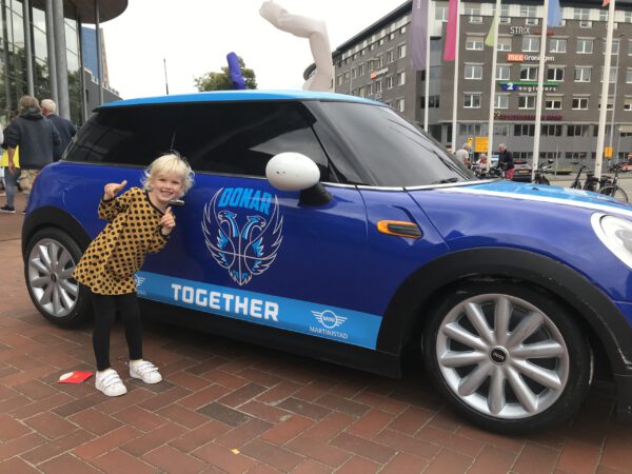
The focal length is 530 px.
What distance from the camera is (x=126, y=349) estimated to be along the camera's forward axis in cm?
360

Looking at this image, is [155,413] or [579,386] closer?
[579,386]

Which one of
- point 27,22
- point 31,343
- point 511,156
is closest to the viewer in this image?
point 31,343

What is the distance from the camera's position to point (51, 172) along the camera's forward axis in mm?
3859

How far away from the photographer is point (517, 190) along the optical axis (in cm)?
285

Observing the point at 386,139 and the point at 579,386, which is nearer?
the point at 579,386

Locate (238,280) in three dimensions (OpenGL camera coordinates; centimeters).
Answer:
(-44, -25, -305)

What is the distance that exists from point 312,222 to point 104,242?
3.78 feet

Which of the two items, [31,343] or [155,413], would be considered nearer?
[155,413]

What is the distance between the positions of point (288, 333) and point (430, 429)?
89 centimetres

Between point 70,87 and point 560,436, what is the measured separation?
2671 centimetres

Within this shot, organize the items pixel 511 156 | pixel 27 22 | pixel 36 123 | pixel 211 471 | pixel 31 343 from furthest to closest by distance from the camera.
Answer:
pixel 27 22 > pixel 511 156 > pixel 36 123 > pixel 31 343 > pixel 211 471

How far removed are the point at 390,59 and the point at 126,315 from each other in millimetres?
71379

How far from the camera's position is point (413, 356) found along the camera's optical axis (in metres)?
2.87

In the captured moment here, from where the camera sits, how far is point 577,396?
2.29 meters

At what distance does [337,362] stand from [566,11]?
72383 millimetres

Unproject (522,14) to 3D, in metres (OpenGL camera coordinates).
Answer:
(24.00, 25.83, -61.78)

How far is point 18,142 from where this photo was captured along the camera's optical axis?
8.45m

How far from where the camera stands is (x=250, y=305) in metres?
3.03

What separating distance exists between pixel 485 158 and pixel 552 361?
65.0 ft

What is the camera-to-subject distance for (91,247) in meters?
2.97

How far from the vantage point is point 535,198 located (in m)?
2.55

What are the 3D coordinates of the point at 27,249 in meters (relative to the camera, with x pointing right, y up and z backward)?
(-2.17, -0.09, -4.02)
